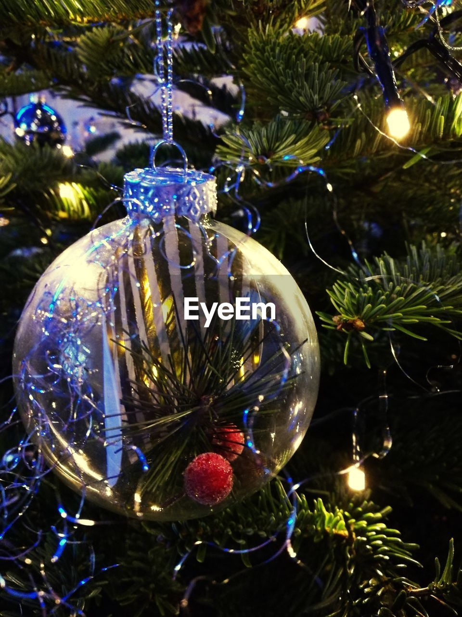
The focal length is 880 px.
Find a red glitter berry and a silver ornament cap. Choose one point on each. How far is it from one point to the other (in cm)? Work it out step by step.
Red glitter berry: at (208, 478), depth ≈ 22.5 cm
Silver ornament cap: at (169, 193), depth ≈ 22.9 cm
Difference across the image ≈ 7.4 cm
Depth difference = 22.9 - 22.5 = 0.4 cm
Straight-line distance = √(difference across the image² + depth difference²) = √(7.4² + 0.4²) = 7.4 cm
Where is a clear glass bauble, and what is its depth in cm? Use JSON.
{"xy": [166, 360], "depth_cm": 22.2}
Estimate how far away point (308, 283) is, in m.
0.31
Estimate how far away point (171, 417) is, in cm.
22.2
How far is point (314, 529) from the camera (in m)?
0.26
